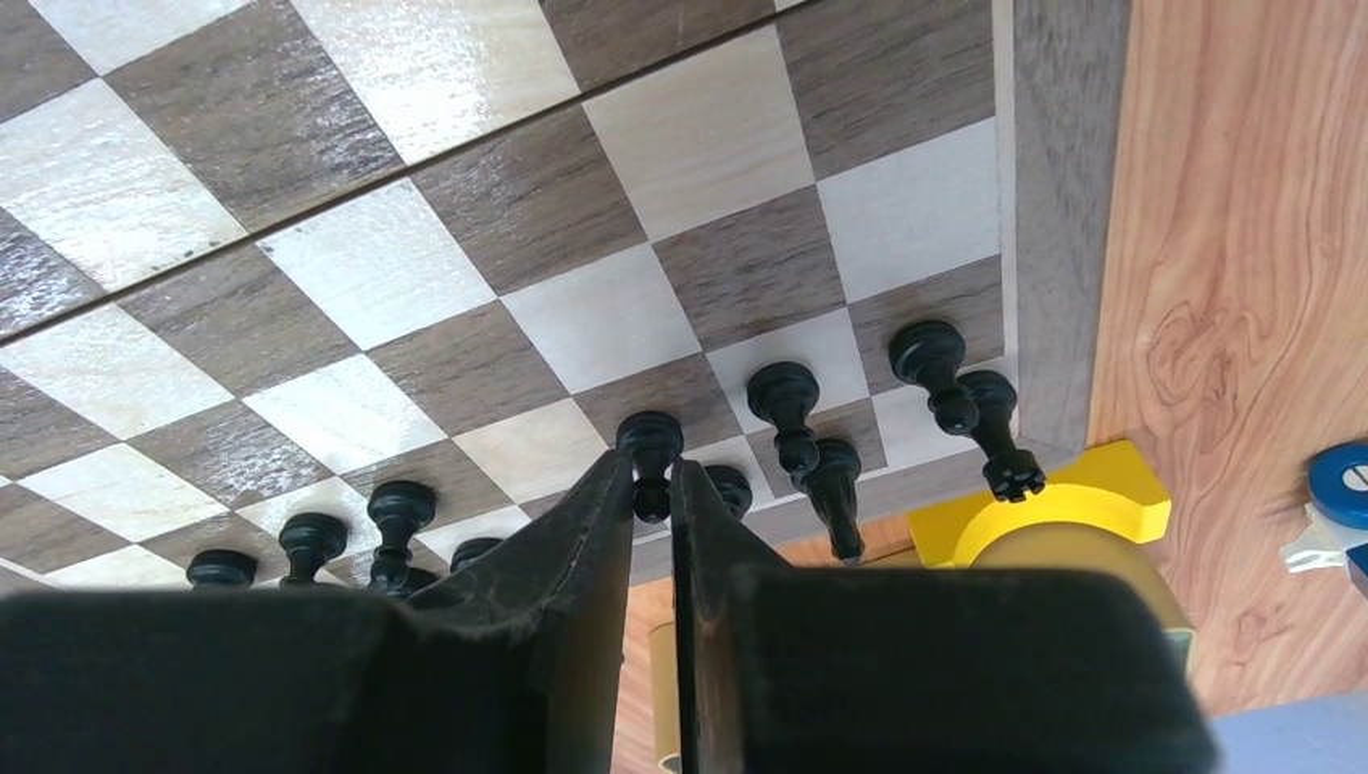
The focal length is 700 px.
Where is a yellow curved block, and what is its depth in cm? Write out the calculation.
Position in the image: (1104, 492)
Opposite edges: (916, 550), (1160, 484)
Size in pixels = sqrt((1160 - 916)**2 + (550 - 484)**2) = 253 px
True size ~ 7.6 cm
Depth = focal length * true size / size in pixels = 700 * 7.6 / 253 = 21.0 cm
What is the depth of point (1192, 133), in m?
0.147
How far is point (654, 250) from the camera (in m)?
0.126
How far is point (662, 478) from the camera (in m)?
0.157
